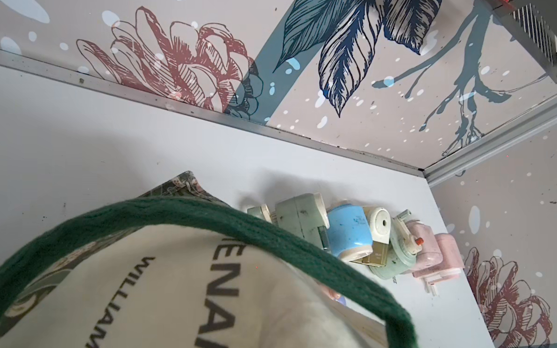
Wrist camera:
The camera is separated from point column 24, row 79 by 33 cm.
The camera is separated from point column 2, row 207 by 27 cm.
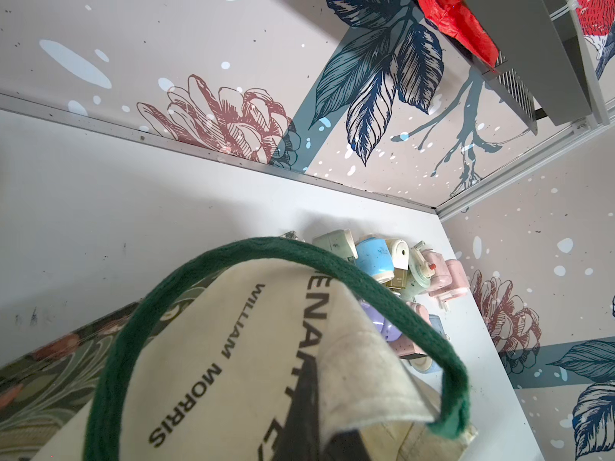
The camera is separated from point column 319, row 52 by 36 cm.
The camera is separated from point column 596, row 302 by 57 cm.
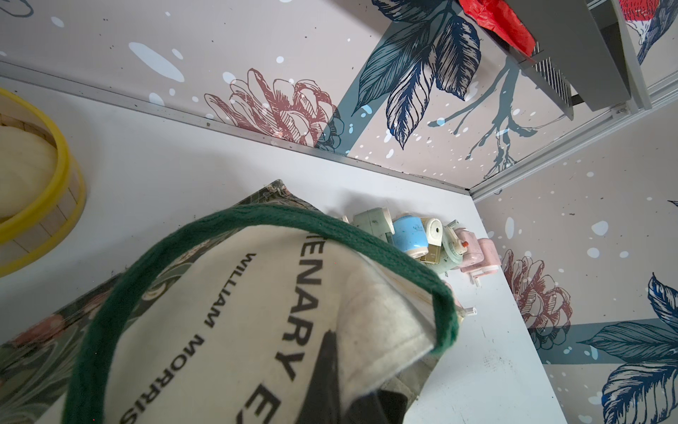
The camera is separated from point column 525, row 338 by 63 cm.
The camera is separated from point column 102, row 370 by 10 cm.
